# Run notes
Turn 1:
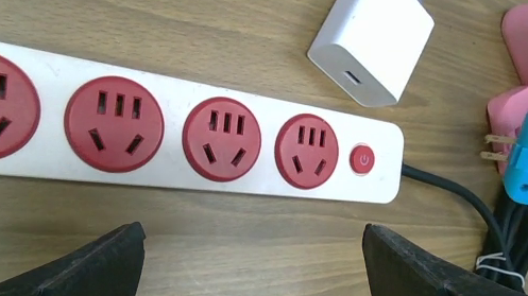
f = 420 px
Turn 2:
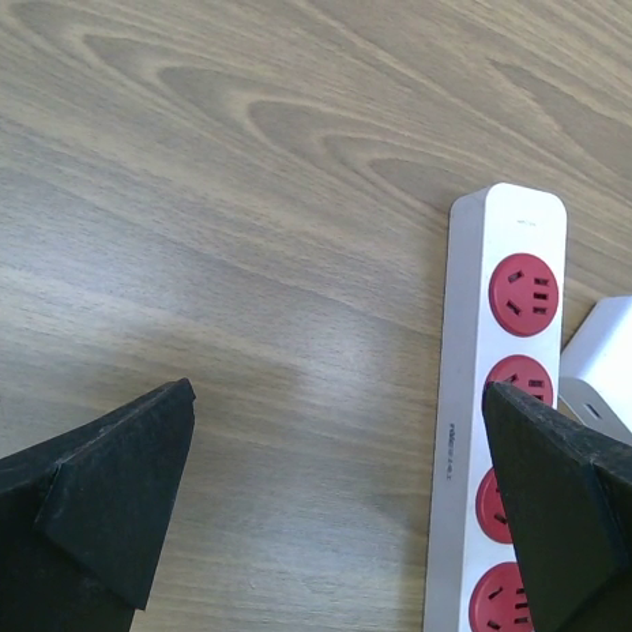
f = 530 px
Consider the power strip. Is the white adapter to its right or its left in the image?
Right

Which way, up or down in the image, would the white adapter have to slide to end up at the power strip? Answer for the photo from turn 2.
Up

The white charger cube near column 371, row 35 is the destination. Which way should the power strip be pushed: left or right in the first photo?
Right

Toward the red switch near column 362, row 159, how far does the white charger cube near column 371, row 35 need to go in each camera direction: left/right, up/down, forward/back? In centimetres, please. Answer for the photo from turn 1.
Left: 0.4 centimeters, down: 6.5 centimeters and forward: 0.3 centimeters

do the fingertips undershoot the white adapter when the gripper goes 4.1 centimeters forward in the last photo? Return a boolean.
True

